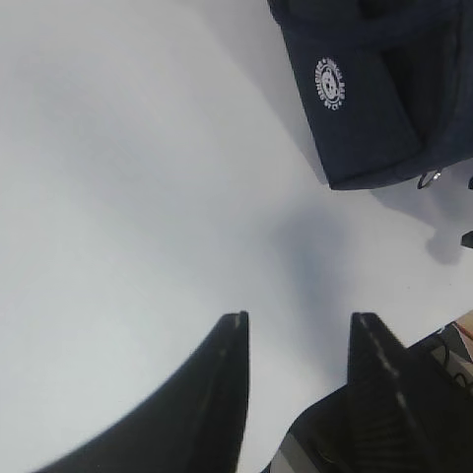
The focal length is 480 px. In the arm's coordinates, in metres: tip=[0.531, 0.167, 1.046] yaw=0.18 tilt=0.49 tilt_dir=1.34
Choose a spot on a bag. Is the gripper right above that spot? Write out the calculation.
Bag: at (420, 80)
Spot straight below the gripper: (228, 293)
Offset right in the picture ≈ 0.087 m
Offset up in the picture ≈ 0.119 m
Picture right, in the arm's axes = (cos(yaw), sin(yaw)) = (cos(0.18), sin(0.18)) = (0.984, 0.179)
Picture up, in the arm's axes = (-sin(yaw), cos(yaw)) = (-0.179, 0.984)
Move = offset right × picture right + offset up × picture up = 0.087 × (0.984, 0.179) + 0.119 × (-0.179, 0.984) = (0.064, 0.133) m
Target = tip + move = (0.531, 0.167) + (0.064, 0.133) = (0.595, 0.300) m
Distance to move = √(0.064² + 0.133²) = 0.148 m
Lined up (within 0.02 m)? 0.148 ≥ 0.02, so no
